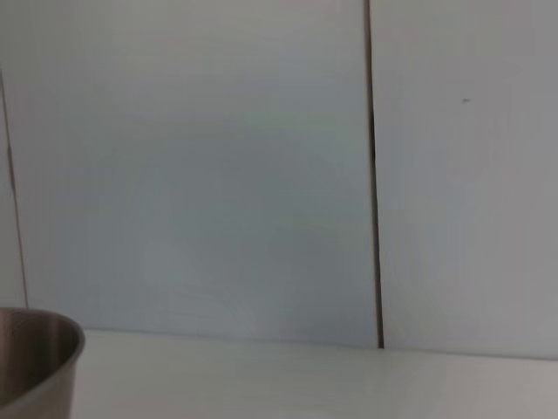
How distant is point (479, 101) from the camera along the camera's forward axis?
1.381 feet

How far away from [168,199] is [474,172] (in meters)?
0.287

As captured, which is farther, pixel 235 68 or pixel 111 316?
pixel 111 316

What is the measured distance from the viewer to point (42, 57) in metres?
0.544

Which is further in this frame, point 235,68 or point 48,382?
point 235,68

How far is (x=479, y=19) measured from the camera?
41.1cm

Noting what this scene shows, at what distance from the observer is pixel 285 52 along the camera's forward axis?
46.3cm

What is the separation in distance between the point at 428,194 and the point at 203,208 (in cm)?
21.3

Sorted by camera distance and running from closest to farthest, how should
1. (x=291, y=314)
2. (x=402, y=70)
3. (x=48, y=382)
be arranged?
(x=48, y=382) → (x=402, y=70) → (x=291, y=314)

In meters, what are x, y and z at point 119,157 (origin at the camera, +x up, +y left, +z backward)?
(0.054, 0.168, -0.537)

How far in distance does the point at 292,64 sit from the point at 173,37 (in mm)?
120

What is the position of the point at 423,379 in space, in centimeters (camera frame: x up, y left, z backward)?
(-13.3, -10.9, -42.0)

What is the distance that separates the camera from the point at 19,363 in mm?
308

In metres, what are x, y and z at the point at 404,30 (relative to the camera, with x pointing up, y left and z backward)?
(0.146, -0.096, -0.429)

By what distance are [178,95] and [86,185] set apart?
0.476 feet

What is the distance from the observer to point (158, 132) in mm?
517

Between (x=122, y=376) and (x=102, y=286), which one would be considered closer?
(x=122, y=376)

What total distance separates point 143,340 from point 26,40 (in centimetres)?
33.0

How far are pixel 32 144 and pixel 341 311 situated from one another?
369 mm

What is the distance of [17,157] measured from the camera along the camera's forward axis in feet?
1.898

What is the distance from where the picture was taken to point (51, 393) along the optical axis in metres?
0.203

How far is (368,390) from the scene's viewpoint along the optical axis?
0.405 metres

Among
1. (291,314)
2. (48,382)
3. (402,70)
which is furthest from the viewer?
(291,314)
